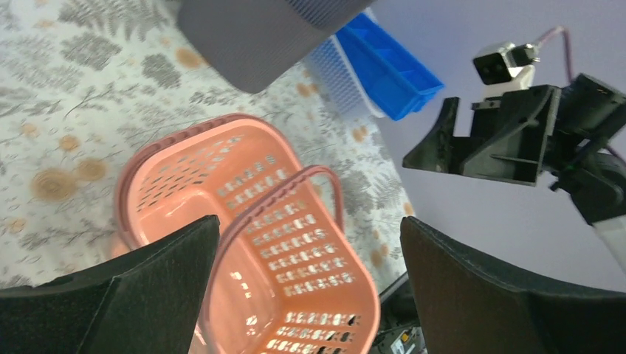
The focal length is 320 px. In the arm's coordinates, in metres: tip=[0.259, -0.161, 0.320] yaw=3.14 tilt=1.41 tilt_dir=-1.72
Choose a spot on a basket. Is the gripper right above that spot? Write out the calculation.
Basket: pixel (292, 298)
Where the gripper would land: (133, 293)
Offset right in the image ≈ 0.211 m
Offset up in the image ≈ 0.010 m
Image right, in the arm's axes = (cos(yaw), sin(yaw)) = (cos(3.14), sin(3.14)) = (-1.000, 0.002)
Image up, in the arm's axes = (-sin(yaw), cos(yaw)) = (-0.002, -1.000)
Move = offset right × image right + offset up × image up = 0.211 × (-1.000, 0.002) + 0.010 × (-0.002, -1.000) = (-0.211, -0.010) m
Goal = tip + move = (0.259, -0.161) + (-0.211, -0.010) = (0.048, -0.171) m
Length of the move = √((-0.211)² + (-0.010)²) = 0.211 m
Lined up (within 0.02 m)? 0.211 ≥ 0.02, so no
